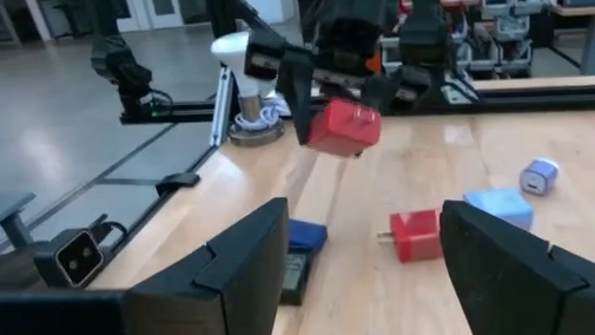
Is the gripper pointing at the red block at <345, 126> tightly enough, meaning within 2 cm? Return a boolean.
False
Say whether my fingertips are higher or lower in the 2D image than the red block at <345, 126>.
Lower
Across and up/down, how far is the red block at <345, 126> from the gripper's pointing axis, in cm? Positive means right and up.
(0.4, -3.5)
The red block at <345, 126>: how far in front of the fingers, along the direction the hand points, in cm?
19.3
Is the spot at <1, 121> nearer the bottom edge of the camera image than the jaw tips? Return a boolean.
False
